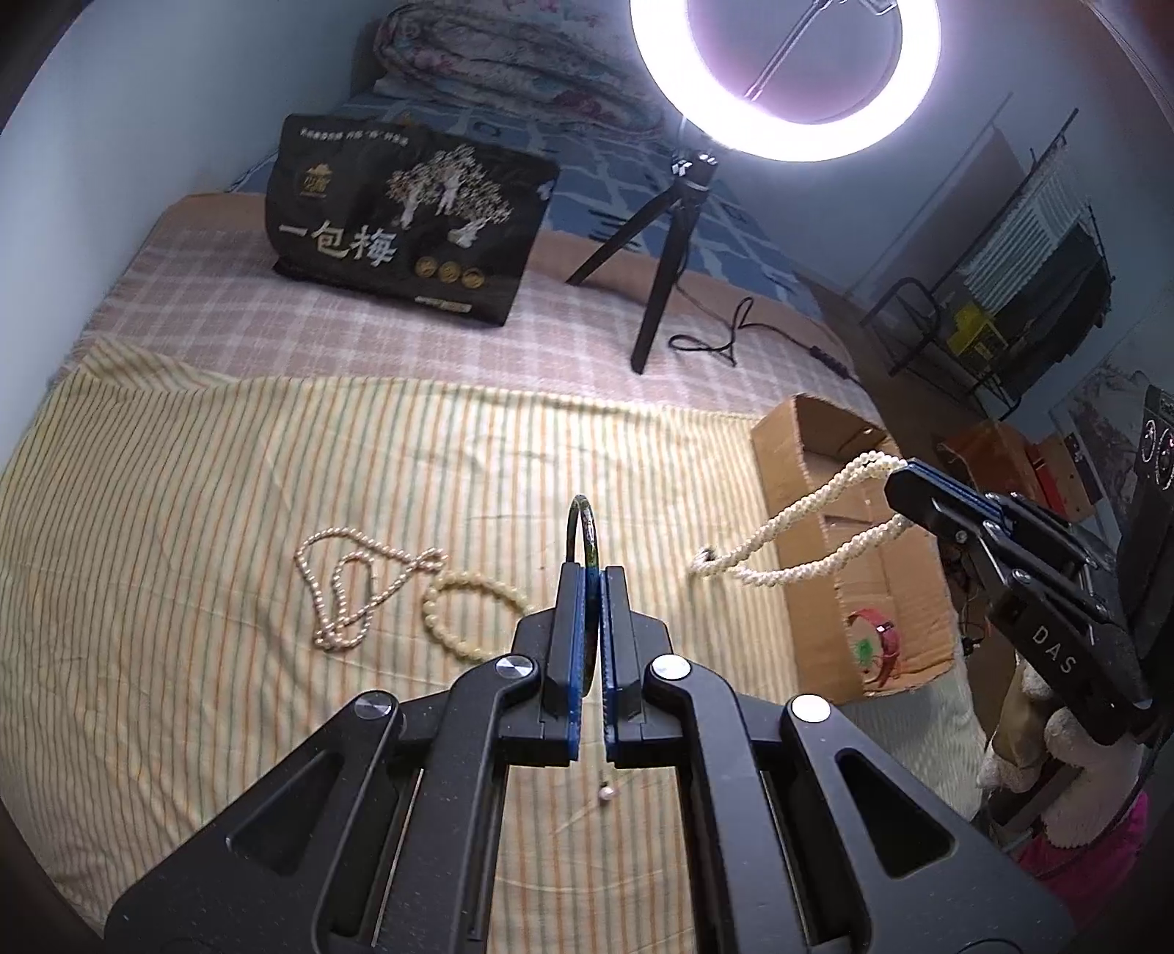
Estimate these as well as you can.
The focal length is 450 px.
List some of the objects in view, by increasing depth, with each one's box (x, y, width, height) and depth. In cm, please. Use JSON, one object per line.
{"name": "red strap watch", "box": [847, 607, 53, 81], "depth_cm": 25.9}
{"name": "black snack bag", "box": [266, 115, 292, 210], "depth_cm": 28.7}
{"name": "black tripod", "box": [567, 150, 151, 224], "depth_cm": 30.5}
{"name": "cardboard box", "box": [753, 395, 205, 309], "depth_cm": 41.6}

